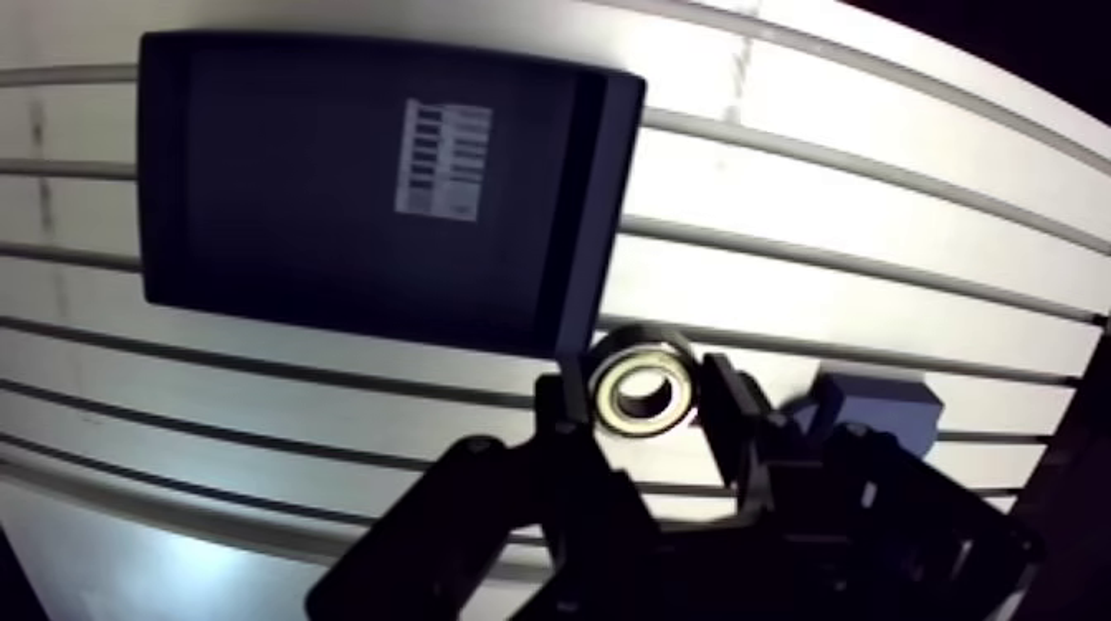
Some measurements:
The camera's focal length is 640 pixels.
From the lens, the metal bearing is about 17 centimetres away.
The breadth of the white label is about 4 centimetres.
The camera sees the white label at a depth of 26 centimetres.
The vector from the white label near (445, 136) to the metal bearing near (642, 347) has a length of 14 centimetres.
